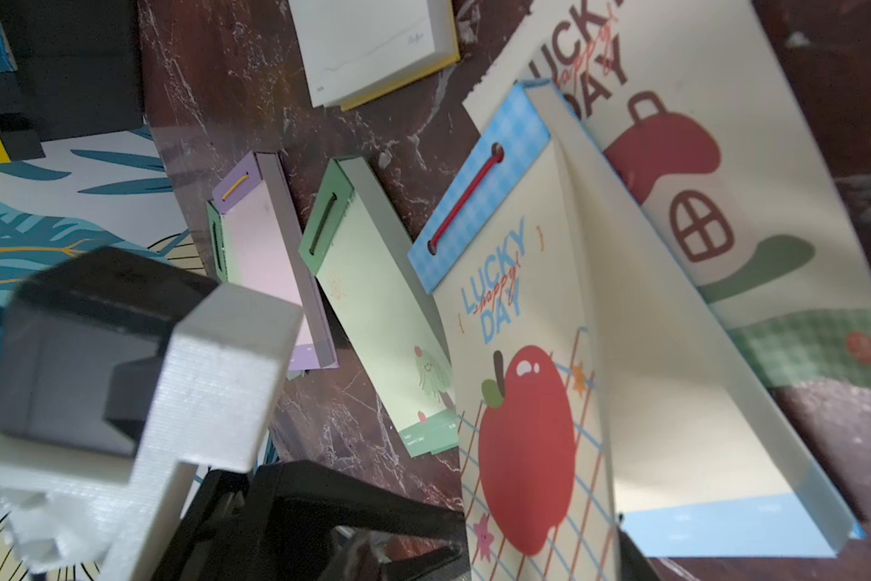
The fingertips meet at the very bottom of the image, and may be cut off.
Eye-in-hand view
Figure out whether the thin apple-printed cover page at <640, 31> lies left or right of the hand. Right
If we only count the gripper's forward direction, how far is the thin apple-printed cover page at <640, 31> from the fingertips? 7 cm
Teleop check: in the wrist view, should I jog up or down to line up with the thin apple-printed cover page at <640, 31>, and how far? 10 cm up
